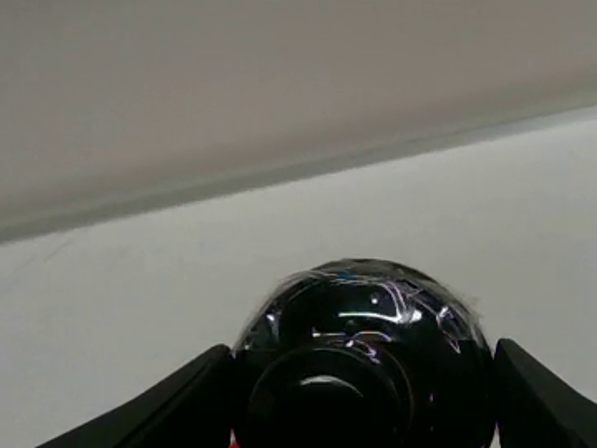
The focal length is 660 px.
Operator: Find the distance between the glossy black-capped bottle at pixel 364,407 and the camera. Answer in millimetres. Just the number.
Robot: 110
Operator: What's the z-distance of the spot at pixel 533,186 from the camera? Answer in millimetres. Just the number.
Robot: 530
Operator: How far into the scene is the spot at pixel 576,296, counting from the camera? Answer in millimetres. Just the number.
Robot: 460
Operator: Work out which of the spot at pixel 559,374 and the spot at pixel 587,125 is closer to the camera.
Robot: spot at pixel 559,374
